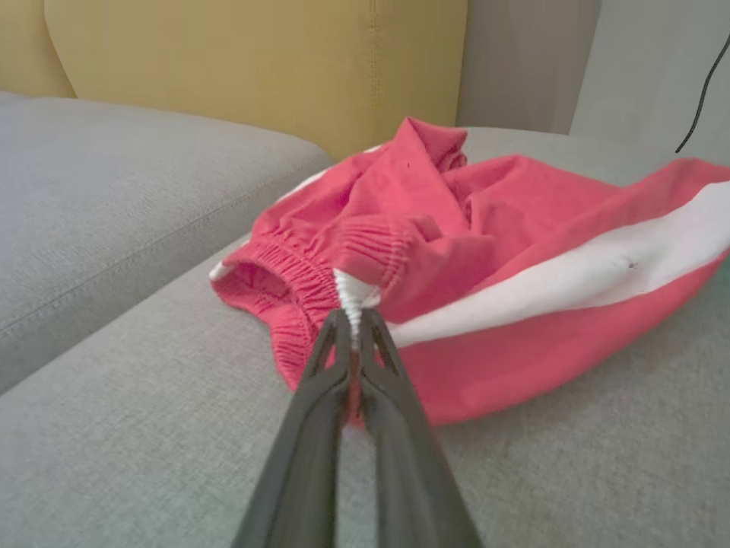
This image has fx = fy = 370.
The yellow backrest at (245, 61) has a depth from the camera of 637 mm.
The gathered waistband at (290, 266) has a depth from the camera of 174 mm.
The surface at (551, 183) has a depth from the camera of 239 mm.
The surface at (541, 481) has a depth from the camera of 130 mm.
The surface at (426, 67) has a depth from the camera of 611 mm.
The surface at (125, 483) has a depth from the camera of 136 mm.
